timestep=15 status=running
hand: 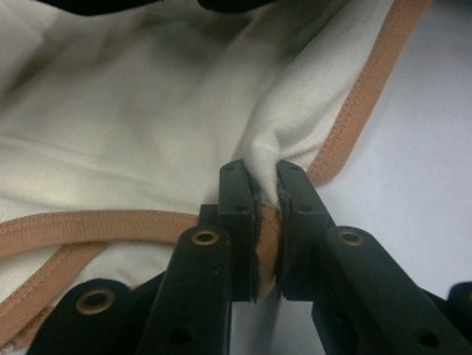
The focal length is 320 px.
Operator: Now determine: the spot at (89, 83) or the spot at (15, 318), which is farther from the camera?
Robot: the spot at (89, 83)
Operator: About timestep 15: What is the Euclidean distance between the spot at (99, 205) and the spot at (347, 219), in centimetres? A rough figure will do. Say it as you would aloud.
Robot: eight centimetres
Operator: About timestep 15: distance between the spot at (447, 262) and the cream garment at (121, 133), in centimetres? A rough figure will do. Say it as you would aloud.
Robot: twelve centimetres
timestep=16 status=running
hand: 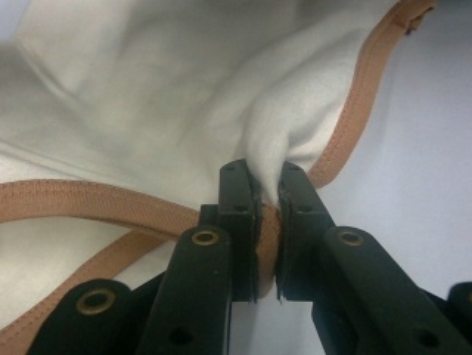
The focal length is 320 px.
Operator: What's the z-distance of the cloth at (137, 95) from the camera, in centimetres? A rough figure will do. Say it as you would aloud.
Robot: sixteen centimetres
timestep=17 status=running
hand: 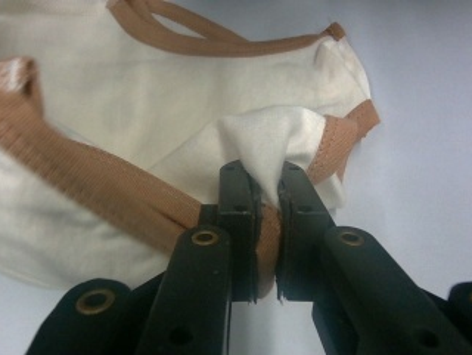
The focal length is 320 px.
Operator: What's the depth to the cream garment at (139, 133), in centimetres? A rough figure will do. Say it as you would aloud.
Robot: eighteen centimetres
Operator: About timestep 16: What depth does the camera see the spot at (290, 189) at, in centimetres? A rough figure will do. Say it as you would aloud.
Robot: nine centimetres
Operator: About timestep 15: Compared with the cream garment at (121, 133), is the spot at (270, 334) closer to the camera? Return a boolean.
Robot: true
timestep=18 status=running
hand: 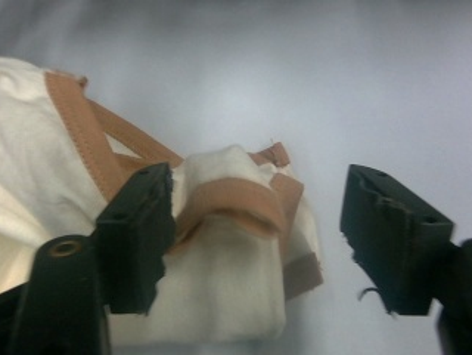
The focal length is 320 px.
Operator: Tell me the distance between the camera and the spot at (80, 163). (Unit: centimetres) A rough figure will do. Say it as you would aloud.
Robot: fifteen centimetres
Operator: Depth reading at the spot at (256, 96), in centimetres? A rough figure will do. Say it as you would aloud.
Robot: seventeen centimetres
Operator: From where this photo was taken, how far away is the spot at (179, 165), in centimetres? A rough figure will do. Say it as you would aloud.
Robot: sixteen centimetres
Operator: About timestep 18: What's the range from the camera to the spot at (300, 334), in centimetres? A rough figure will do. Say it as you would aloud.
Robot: fourteen centimetres
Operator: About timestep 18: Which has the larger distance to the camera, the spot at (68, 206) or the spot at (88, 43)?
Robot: the spot at (88, 43)
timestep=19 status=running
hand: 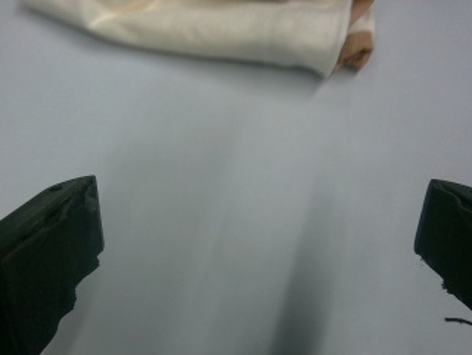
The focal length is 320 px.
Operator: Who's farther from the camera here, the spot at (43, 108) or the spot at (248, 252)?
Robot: the spot at (43, 108)
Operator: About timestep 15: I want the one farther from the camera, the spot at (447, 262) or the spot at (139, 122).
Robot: the spot at (139, 122)
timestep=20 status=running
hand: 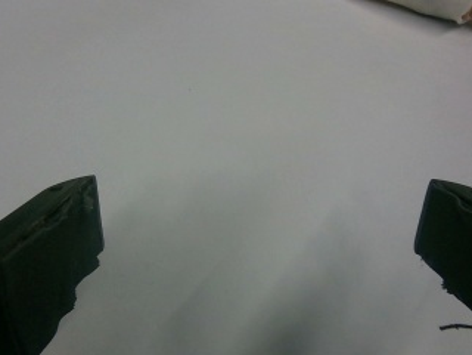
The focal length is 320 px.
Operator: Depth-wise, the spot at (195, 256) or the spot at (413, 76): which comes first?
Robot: the spot at (195, 256)
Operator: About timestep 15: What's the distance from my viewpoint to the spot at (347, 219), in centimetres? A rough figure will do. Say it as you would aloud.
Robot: eleven centimetres
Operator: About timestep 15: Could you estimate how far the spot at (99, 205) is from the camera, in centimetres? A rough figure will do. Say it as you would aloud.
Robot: ten centimetres
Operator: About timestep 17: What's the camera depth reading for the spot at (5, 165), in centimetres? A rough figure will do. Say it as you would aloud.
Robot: eleven centimetres
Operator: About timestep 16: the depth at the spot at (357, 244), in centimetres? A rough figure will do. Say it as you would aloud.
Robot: seven centimetres
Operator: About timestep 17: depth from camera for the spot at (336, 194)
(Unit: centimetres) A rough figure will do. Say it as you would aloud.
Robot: fourteen centimetres
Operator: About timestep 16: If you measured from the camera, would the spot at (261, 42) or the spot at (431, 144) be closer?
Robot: the spot at (431, 144)
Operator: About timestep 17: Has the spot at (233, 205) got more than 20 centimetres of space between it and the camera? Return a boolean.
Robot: false
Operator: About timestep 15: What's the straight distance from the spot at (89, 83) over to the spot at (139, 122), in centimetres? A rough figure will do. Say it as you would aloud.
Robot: three centimetres
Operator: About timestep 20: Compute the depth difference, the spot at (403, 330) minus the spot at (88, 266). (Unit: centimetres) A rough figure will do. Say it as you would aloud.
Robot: five centimetres
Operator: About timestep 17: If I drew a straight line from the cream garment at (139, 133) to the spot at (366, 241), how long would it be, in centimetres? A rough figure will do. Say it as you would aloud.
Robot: fourteen centimetres
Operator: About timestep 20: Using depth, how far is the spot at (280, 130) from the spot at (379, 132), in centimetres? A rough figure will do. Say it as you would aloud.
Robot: six centimetres
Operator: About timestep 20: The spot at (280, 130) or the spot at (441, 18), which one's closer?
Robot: the spot at (280, 130)
